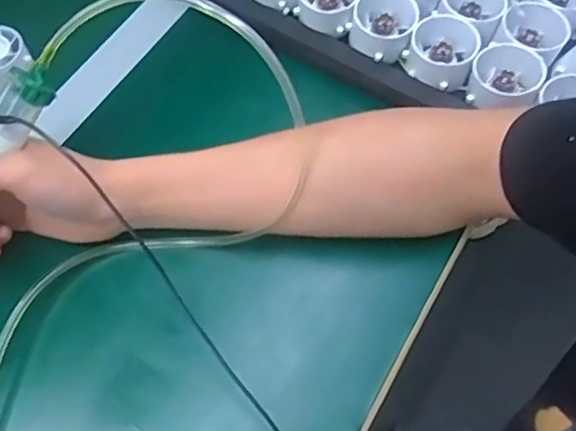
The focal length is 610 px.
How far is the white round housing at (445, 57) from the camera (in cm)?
47.8
